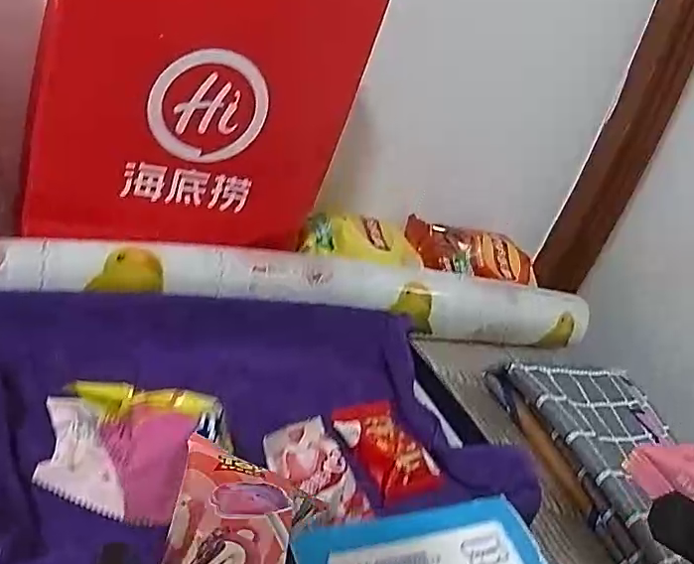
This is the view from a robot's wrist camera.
From where the picture was taken, the surface at x=322, y=167 is about 19 inches away.
The distance between the lens and the surface at x=634, y=531 is 16 inches.
The surface at x=352, y=334 sits 19 inches from the camera.
The camera sees the surface at x=513, y=116 at a depth of 28 inches.
Between the surface at x=592, y=103 and the surface at x=257, y=197, the nearer to the camera turns out to be the surface at x=257, y=197.
Along the camera's viewing axis, the surface at x=210, y=0 is 14 inches out.
